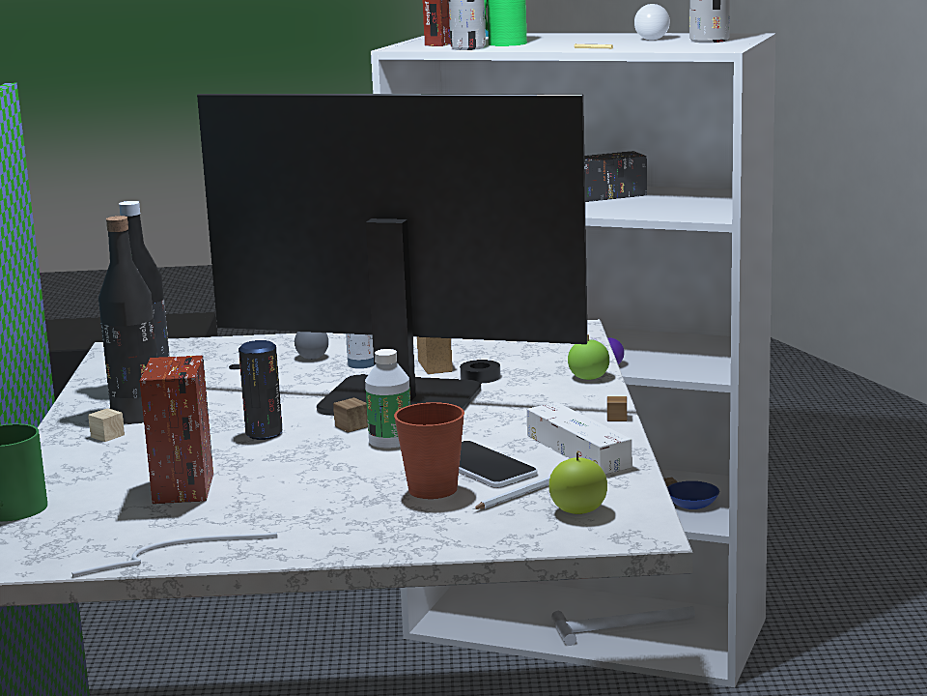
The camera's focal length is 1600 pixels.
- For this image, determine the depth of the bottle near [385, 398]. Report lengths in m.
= 2.20
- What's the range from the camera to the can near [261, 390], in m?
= 2.25
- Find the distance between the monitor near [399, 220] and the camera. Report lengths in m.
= 2.32
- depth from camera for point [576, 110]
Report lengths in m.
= 2.21
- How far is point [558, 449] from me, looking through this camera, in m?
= 2.18
